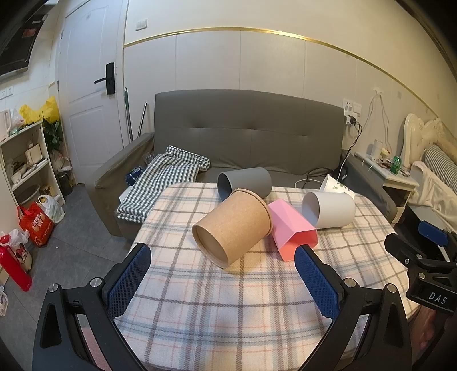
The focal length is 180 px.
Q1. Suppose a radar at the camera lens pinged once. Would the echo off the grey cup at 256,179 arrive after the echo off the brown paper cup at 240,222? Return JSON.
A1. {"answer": "yes"}

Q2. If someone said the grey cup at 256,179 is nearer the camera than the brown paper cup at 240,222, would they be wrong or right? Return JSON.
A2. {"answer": "wrong"}

